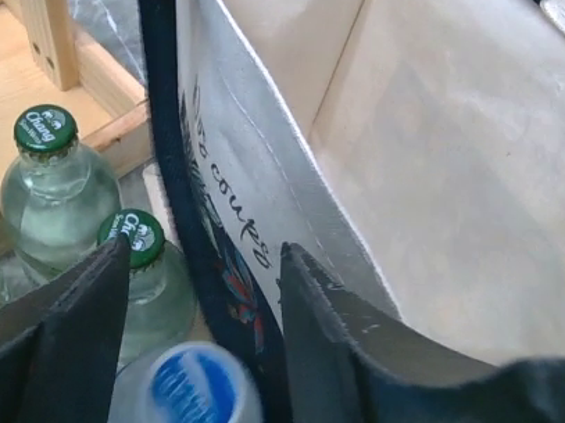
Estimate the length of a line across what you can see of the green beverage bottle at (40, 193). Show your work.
True span ≈ 5.8 cm
Endpoints: (3, 218), (99, 154)
Apparent span = √((99 − 3)² + (218 − 154)²) = 115 px
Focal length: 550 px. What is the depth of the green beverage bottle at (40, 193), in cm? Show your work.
Depth = focal length × true span / apparent span = 550 × 5.8 / 115 = 27.7 cm
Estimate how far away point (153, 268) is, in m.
0.224
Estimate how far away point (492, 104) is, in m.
0.262
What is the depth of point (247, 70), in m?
0.152
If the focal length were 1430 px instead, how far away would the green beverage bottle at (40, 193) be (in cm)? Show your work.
Depth = focal length × true span / apparent span = 1430 × 5.8 / 115 = 72.1 cm
